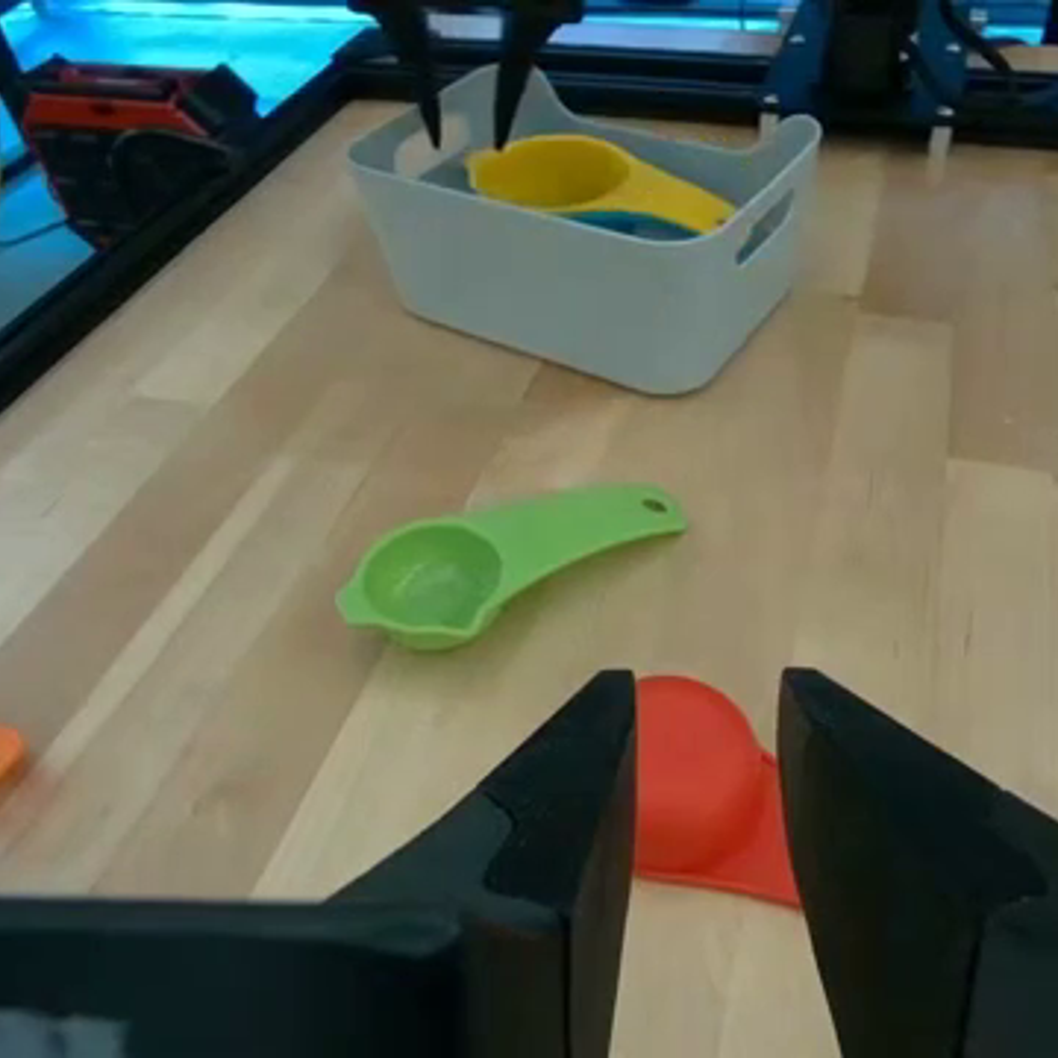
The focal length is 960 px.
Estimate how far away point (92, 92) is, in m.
1.956
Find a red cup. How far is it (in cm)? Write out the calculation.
Location: (700, 809)
Endpoints: (715, 889), (721, 695)
Size in the image = sqrt((721 - 715)**2 + (889 - 695)**2) = 194 px
True size ~ 5.6 cm
Depth = focal length * true size / size in the image = 960 * 5.6 / 194 = 27.7 cm
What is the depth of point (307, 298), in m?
0.504
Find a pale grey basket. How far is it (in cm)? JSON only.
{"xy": [606, 280], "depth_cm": 39.4}
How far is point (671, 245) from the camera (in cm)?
36.7
